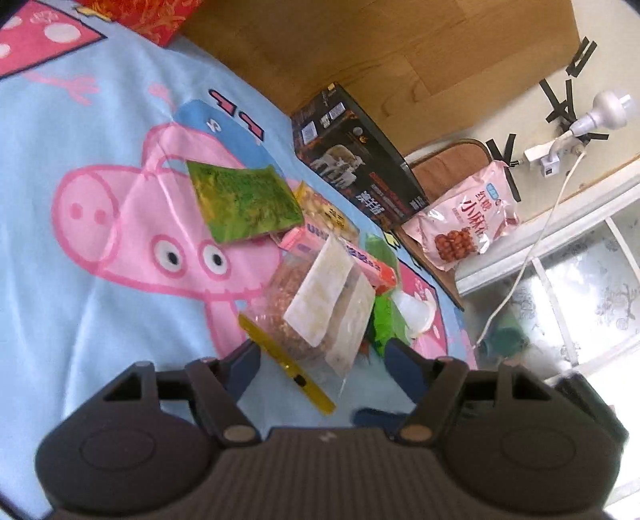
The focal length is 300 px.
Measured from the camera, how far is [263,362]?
0.157 m

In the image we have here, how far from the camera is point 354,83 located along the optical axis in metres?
0.375

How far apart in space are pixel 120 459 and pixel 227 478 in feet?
0.083

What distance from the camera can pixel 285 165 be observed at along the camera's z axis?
0.288 metres

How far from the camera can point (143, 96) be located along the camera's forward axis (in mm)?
159

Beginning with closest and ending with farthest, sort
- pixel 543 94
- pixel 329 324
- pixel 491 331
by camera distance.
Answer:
pixel 329 324, pixel 543 94, pixel 491 331

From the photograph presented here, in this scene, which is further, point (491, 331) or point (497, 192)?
point (491, 331)

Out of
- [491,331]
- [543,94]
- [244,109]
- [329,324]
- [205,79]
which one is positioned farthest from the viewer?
[491,331]

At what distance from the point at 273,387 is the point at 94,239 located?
0.399ft

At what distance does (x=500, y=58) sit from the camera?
30.9cm

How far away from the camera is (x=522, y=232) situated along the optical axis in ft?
2.256

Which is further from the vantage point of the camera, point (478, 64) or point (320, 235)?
point (478, 64)

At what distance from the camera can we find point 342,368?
156mm

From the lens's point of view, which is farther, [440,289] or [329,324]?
[440,289]

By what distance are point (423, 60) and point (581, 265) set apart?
26.02 inches

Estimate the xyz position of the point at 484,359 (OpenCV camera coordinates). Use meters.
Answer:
(0.423, 0.226, 0.701)

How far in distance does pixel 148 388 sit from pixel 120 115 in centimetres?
17.2

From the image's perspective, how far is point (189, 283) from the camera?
14.3cm

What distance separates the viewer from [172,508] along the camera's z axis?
0.113 feet

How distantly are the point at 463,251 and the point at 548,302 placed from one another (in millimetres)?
332

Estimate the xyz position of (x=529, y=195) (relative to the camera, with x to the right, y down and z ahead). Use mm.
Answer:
(504, -198, 602)

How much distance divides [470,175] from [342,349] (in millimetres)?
504

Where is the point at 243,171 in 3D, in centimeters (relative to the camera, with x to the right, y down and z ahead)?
(-6.4, -7.9, 21.1)
